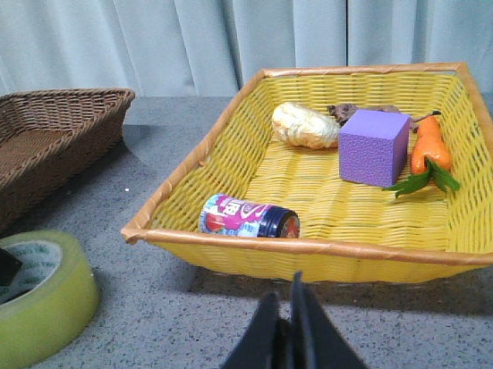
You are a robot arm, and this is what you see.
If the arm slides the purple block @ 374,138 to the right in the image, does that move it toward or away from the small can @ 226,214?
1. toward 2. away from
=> 2. away from
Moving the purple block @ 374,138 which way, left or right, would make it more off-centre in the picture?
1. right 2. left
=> 1. right
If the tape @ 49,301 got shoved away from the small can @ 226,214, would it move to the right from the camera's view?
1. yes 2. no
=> 2. no
